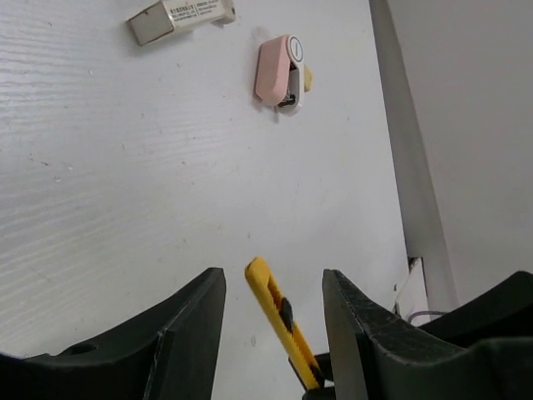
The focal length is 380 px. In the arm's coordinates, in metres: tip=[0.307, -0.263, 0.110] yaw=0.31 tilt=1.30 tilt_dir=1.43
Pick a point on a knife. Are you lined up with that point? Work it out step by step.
Knife: pixel (280, 322)
Going straight down, the gripper lands at: (262, 276)
Error right in the image ~ 0.017 m
Error up in the image ~ -0.019 m
Image right, in the arm's axes = (cos(yaw), sin(yaw)) = (cos(0.31), sin(0.31)) = (0.952, 0.305)
Image up, in the arm's axes = (-sin(yaw), cos(yaw)) = (-0.305, 0.952)
Move = error right * image right + error up * image up = 0.017 * (0.952, 0.305) + (-0.019) * (-0.305, 0.952) = (0.022, -0.013) m
Goal = tip + move = (0.307, -0.263) + (0.022, -0.013) = (0.329, -0.276) m
Distance to move = sqrt(0.022**2 + (-0.013)**2) = 0.026 m
Lined up (within 0.02 m)? 0.026 >= 0.02, so no
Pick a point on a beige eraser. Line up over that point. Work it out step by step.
Beige eraser: pixel (180, 16)
Going straight down, the gripper lands at: (262, 276)
Error right in the image ~ 0.006 m (measured in the arm's xy plane; from this camera angle, the point appears left of the landing spot)
Error up in the image ~ 0.147 m
Image right, in the arm's axes = (cos(yaw), sin(yaw)) = (cos(0.31), sin(0.31)) = (0.952, 0.305)
Image up, in the arm's axes = (-sin(yaw), cos(yaw)) = (-0.305, 0.952)
Move = error right * image right + error up * image up = 0.006 * (0.952, 0.305) + 0.147 * (-0.305, 0.952) = (-0.039, 0.142) m
Goal = tip + move = (0.307, -0.263) + (-0.039, 0.142) = (0.268, -0.121) m
Distance to move = sqrt((-0.039)**2 + 0.142**2) = 0.147 m
Lined up already (within 0.02 m)? 0.147 >= 0.02, so no
